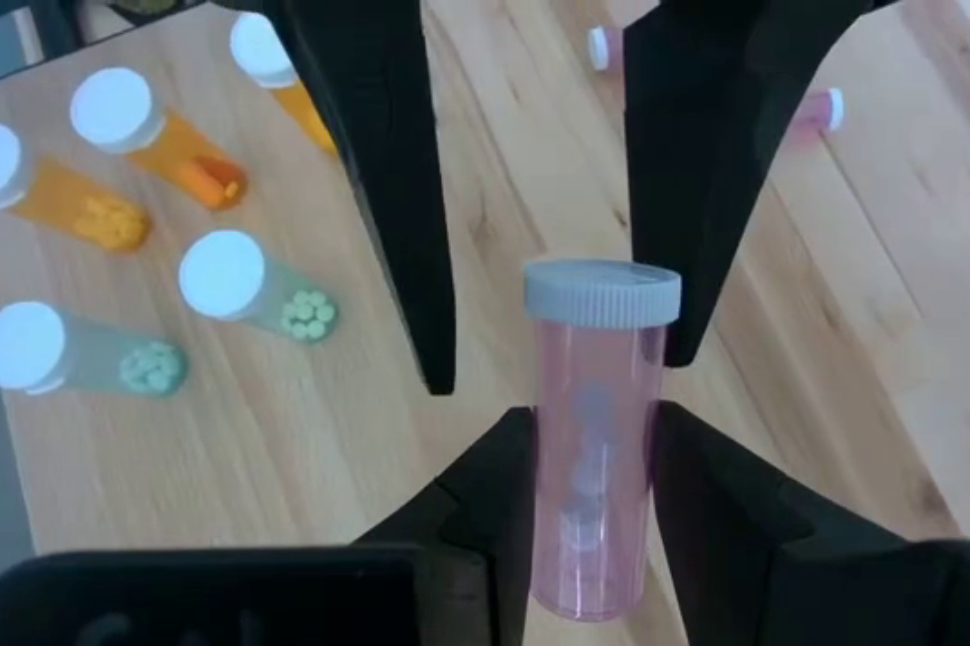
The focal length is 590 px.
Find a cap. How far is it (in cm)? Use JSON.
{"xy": [24, 353], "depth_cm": 16.9}
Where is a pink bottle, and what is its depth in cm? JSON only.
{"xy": [603, 304], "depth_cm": 8.6}
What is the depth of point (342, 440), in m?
0.221
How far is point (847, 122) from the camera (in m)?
0.391
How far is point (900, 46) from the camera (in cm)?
39.9
